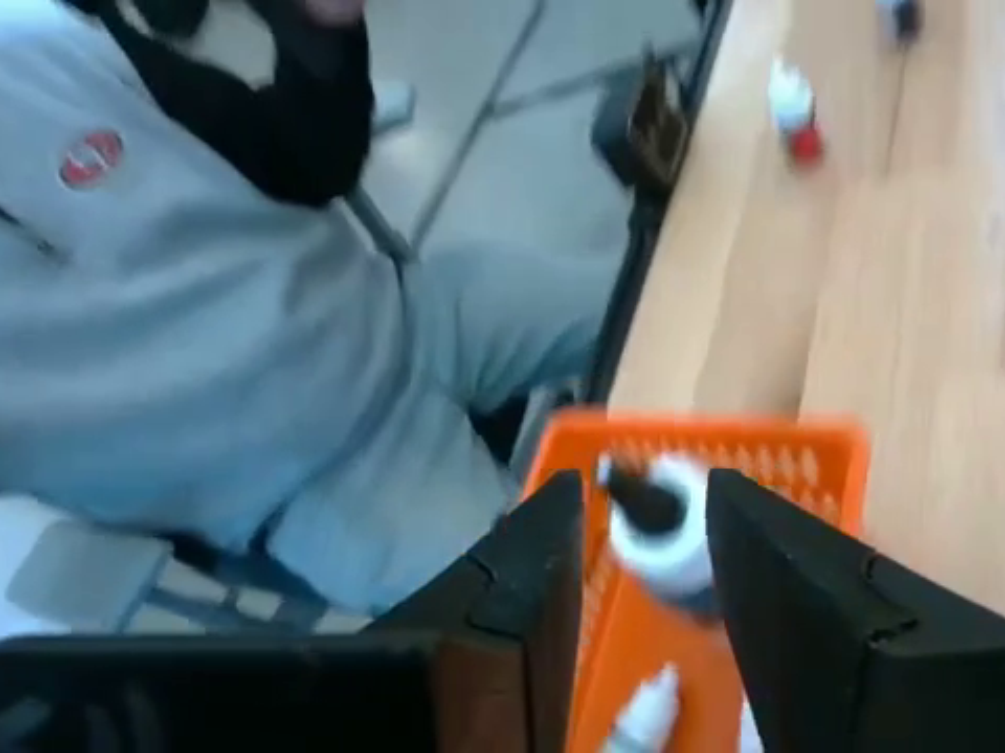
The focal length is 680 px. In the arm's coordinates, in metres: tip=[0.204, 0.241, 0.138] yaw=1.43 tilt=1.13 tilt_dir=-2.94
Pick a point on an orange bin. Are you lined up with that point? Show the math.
Orange bin: pixel (700, 436)
Going straight down, the gripper lands at: (888, 679)
Offset right in the picture ≈ -0.026 m
Offset up in the picture ≈ 0.066 m
Picture right, in the arm's axes = (cos(yaw), sin(yaw)) = (cos(1.43), sin(1.43)) = (0.140, 0.990)
Picture up, in the arm's axes = (-sin(yaw), cos(yaw)) = (-0.990, 0.140)
Move = offset right × picture right + offset up × picture up = -0.026 × (0.140, 0.990) + 0.066 × (-0.990, 0.140) = (-0.069, -0.016) m
Goal = tip + move = (0.204, 0.241) + (-0.069, -0.016) = (0.135, 0.225) m
Distance to move = √((-0.069)² + (-0.016)²) = 0.071 m
Lined up (within 0.02 m)? 0.071 ≥ 0.02, so no
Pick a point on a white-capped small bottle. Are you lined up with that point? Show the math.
White-capped small bottle: pixel (660, 521)
Going straight down, the gripper lands at: (888, 679)
Offset right in the picture ≈ -0.017 m
Offset up in the picture ≈ 0.015 m
Picture right, in the arm's axes = (cos(yaw), sin(yaw)) = (cos(1.43), sin(1.43)) = (0.140, 0.990)
Picture up, in the arm's axes = (-sin(yaw), cos(yaw)) = (-0.990, 0.140)
Move = offset right × picture right + offset up × picture up = -0.017 × (0.140, 0.990) + 0.015 × (-0.990, 0.140) = (-0.017, -0.015) m
Goal = tip + move = (0.204, 0.241) + (-0.017, -0.015) = (0.187, 0.226) m
Distance to move = √((-0.017)² + (-0.015)²) = 0.023 m
Lined up (within 0.02 m)? 0.023 ≥ 0.02, so no
